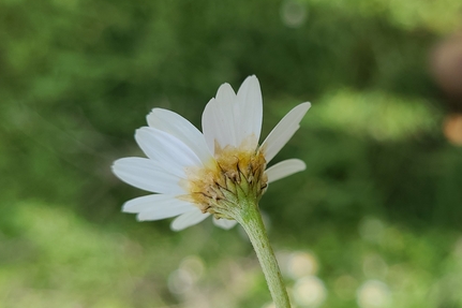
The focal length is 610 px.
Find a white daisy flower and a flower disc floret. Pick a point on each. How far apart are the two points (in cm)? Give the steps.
White daisy flower: at (207, 159), depth ~ 7.5 cm
Flower disc floret: at (228, 182), depth ~ 7.3 cm
Gap in the image plane ~ 0.4 cm
Depth gap = 7.5 - 7.3 = 0.2 cm
Distance = sqrt(gap in the image plane**2 + depth gap**2) = sqrt(0.4**2 + 0.2**2) = 0.4 cm
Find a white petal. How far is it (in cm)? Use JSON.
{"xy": [249, 112], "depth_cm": 7.1}
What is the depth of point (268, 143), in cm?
7.3
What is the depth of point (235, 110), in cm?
7.1
